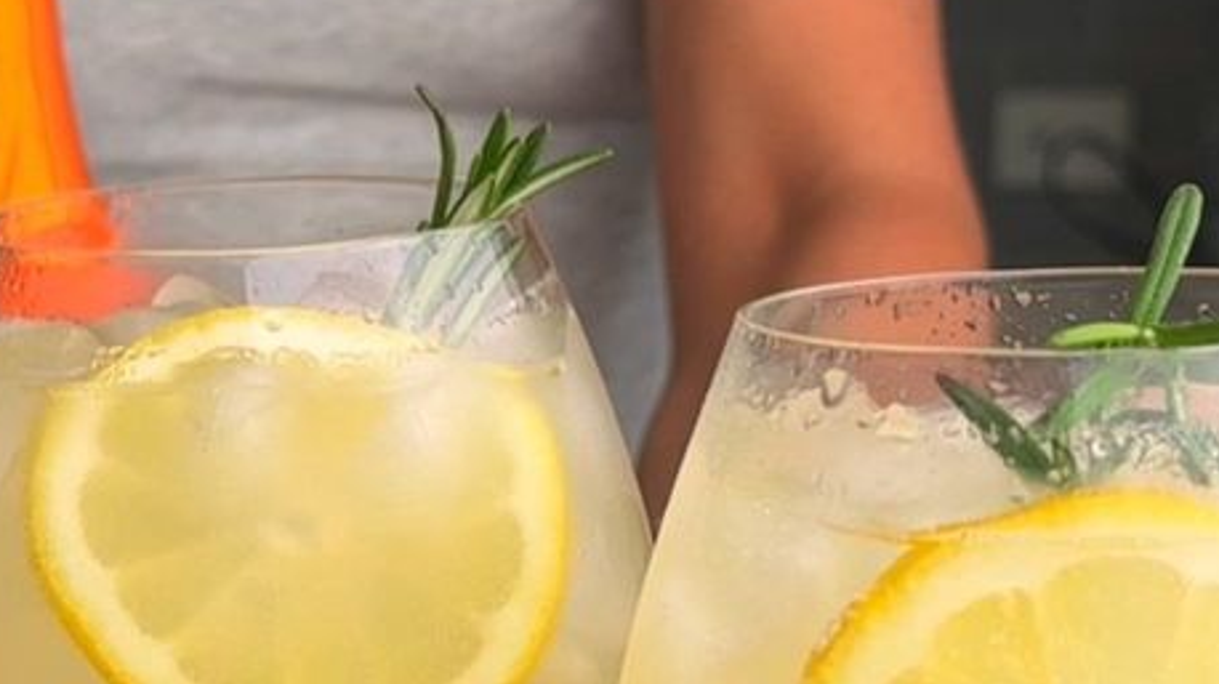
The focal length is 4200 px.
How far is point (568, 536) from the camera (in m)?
0.50
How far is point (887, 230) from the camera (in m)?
0.73
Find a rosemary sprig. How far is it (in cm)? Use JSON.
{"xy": [1121, 384], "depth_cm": 41.0}
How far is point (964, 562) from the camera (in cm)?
41.5
